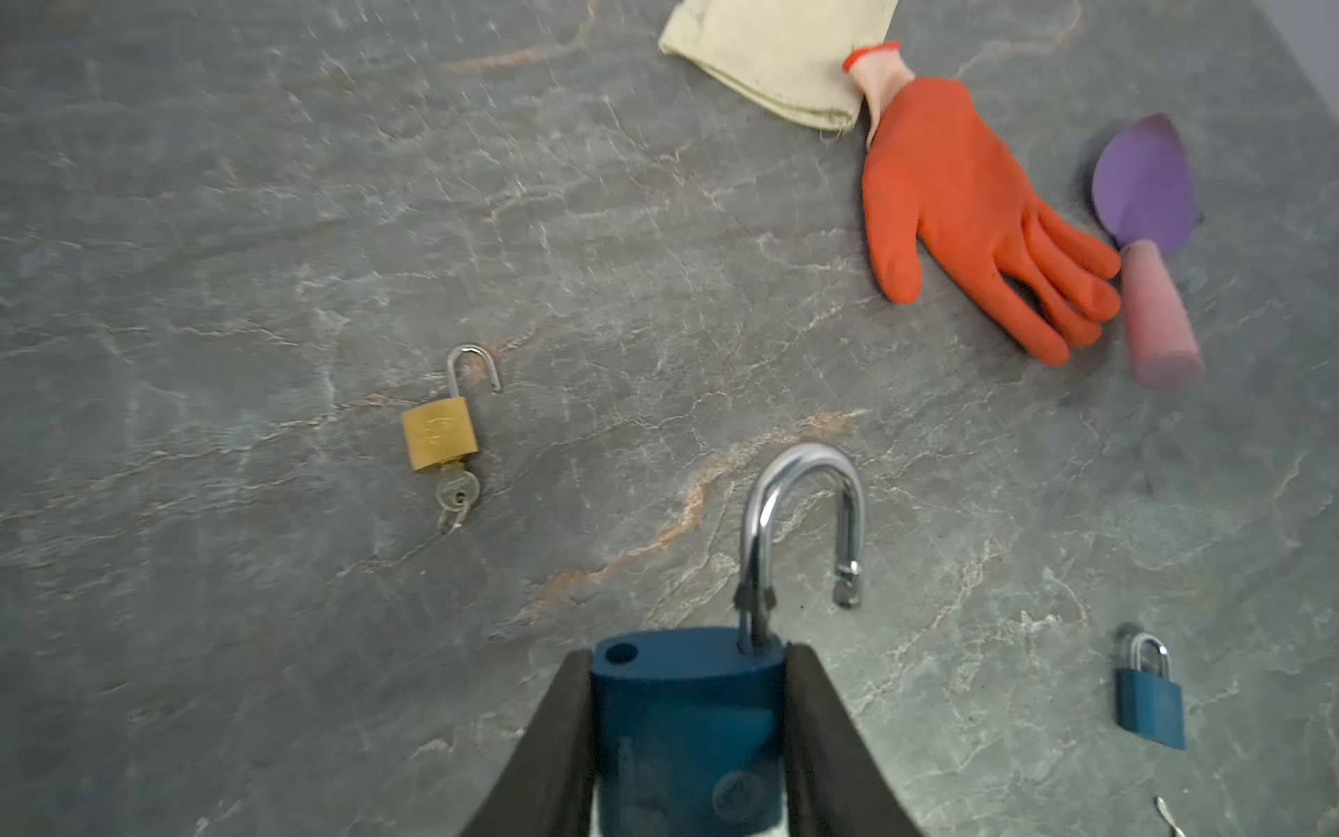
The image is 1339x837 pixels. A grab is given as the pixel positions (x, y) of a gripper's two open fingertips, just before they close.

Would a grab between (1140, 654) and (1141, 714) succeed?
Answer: No

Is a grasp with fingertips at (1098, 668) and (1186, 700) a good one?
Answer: Yes

